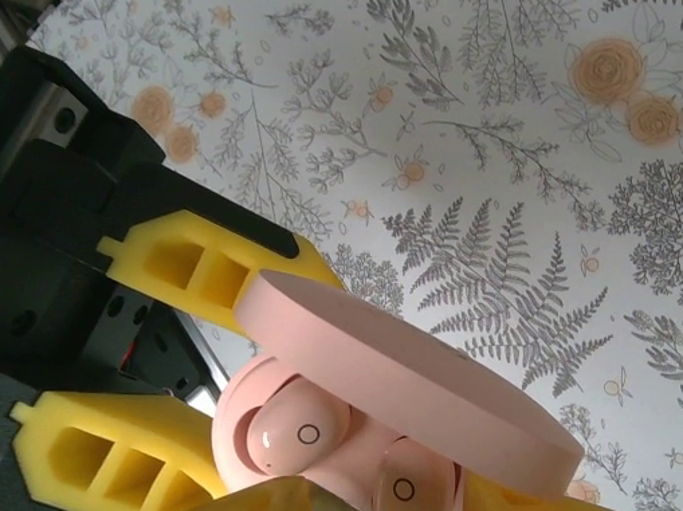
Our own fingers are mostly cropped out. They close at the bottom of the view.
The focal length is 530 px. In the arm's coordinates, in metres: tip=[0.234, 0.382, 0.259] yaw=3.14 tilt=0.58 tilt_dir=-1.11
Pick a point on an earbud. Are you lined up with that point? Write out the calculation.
Earbud: at (302, 423)
Spot straight below the gripper: (389, 494)
Error right in the image ≈ -0.014 m
Error up in the image ≈ 0.013 m
Image right, in the arm's axes = (cos(yaw), sin(yaw)) = (cos(3.14), sin(3.14)) = (-1.000, 0.002)
Image up, in the arm's axes = (-sin(yaw), cos(yaw)) = (-0.002, -1.000)
Move = error right × image right + error up × image up = -0.014 × (-1.000, 0.002) + 0.013 × (-0.002, -1.000) = (0.014, -0.013) m
Goal = tip + move = (0.234, 0.382) + (0.014, -0.013) = (0.248, 0.369) m
Length of the move = √(0.014² + (-0.013)²) = 0.019 m
Lined up (within 0.02 m)? 0.019 < 0.02, so yes
